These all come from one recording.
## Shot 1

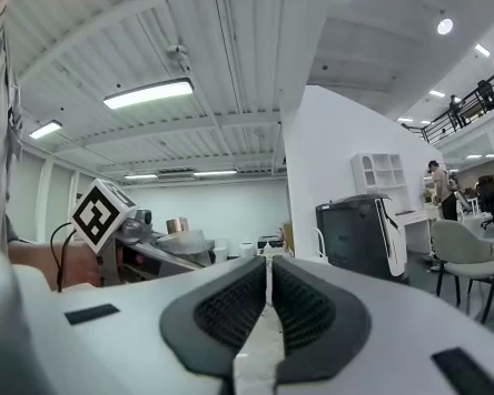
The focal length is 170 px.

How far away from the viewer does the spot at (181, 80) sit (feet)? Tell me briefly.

4.6 feet from the camera.

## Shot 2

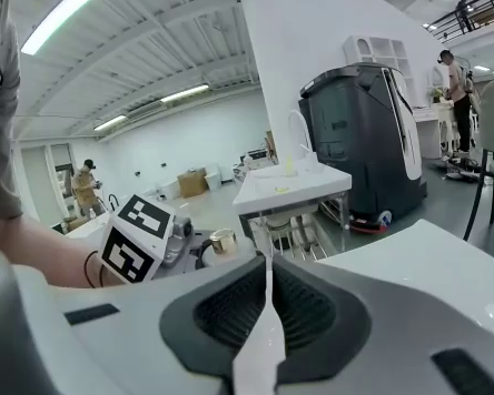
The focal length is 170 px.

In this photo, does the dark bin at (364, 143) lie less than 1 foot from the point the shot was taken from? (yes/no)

No.

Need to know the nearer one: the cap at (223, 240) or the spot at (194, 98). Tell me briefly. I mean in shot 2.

The cap at (223, 240).

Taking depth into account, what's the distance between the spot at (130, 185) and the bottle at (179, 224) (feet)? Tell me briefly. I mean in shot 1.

Roughly 22.6 feet.

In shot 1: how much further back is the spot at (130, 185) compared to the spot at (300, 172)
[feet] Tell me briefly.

12.4 feet behind.

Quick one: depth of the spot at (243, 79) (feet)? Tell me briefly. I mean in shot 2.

12.3 feet or so.

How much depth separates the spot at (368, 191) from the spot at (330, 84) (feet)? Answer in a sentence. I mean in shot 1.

It's 8.7 feet deeper.

